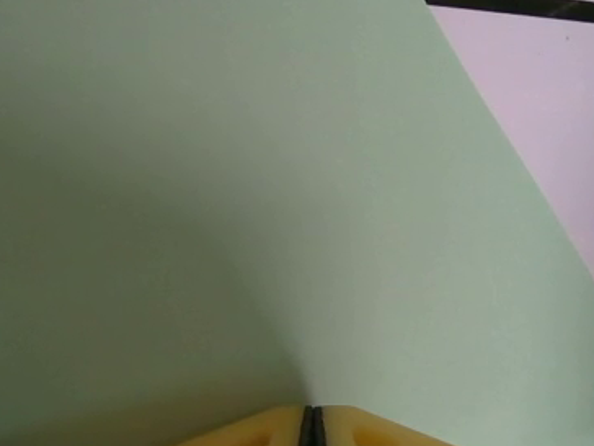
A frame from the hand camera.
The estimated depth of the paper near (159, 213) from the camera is 7.7 centimetres.
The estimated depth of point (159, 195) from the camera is 7.7 centimetres.
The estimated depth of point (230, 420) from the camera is 8.8 centimetres.
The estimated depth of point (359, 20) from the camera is 9.1 centimetres.
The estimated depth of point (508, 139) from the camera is 11.3 centimetres.
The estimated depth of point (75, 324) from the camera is 7.3 centimetres.
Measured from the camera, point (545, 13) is 11.4 centimetres away.
